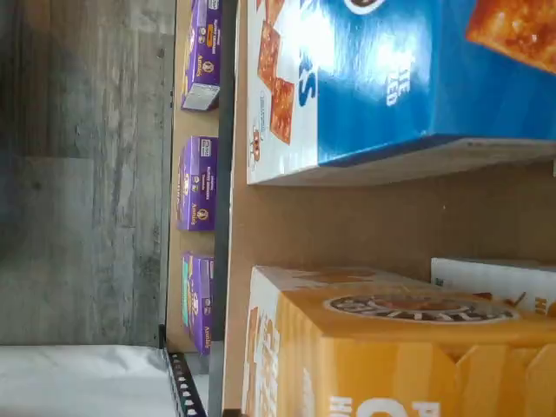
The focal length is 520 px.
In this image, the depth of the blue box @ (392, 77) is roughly 14 centimetres.
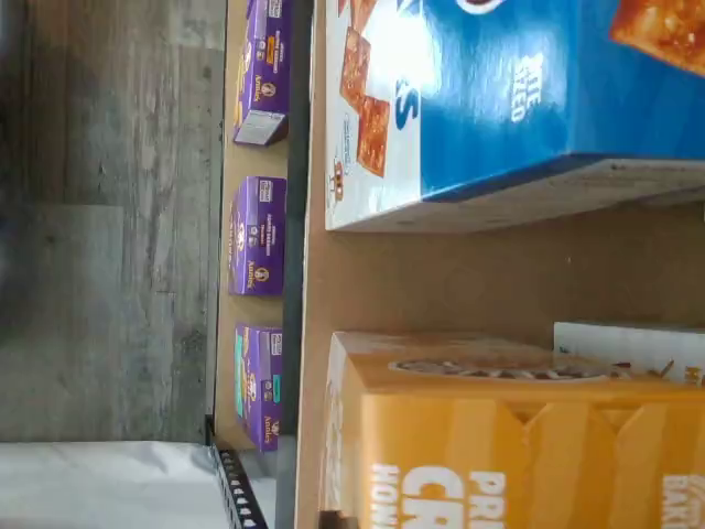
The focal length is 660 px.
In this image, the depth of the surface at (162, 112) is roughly 101 centimetres.
